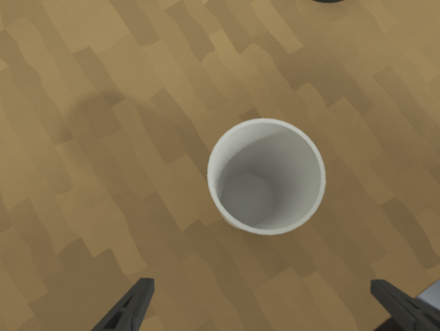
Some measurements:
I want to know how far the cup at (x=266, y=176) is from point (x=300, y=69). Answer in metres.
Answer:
0.127m.
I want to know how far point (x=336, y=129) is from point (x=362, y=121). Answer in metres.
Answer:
0.029m.
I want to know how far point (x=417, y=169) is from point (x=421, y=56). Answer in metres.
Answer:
0.126m.
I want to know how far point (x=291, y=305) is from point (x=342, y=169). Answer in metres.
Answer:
0.138m.
